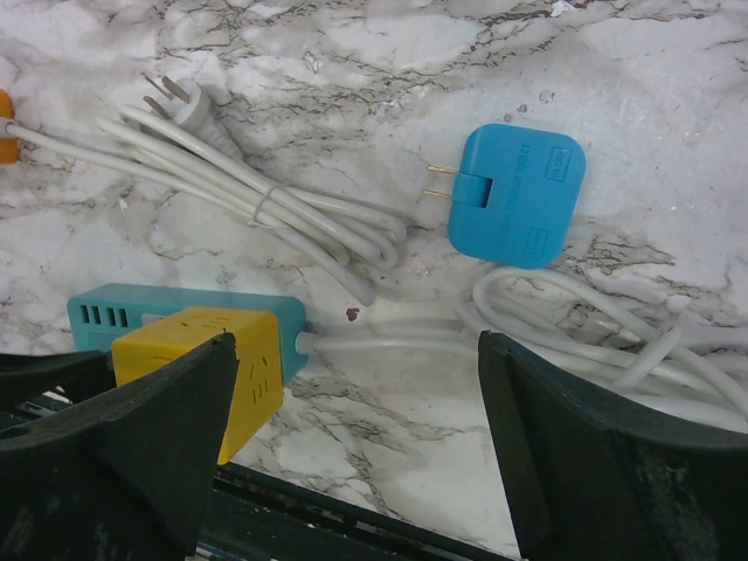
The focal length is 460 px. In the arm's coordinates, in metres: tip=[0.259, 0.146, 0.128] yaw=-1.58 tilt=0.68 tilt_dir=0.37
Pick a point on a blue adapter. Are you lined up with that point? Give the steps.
Blue adapter: pixel (518, 180)
Spot straight below the gripper: (428, 270)
Error right in the picture ≈ 0.047 m
Error up in the picture ≈ 0.048 m
Picture right, in the arm's axes = (cos(yaw), sin(yaw)) = (cos(-1.58), sin(-1.58)) = (-0.009, -1.000)
Picture up, in the arm's axes = (-sin(yaw), cos(yaw)) = (1.000, -0.009)
Move = error right · picture right + error up · picture up = 0.047 · (-0.009, -1.000) + 0.048 · (1.000, -0.009) = (0.048, -0.047) m
New position = tip + move = (0.259, 0.146) + (0.048, -0.047) = (0.307, 0.099) m
Distance to move = √(0.048² + (-0.047)²) = 0.067 m
Lined up (within 0.02 m)? 0.067 ≥ 0.02, so no
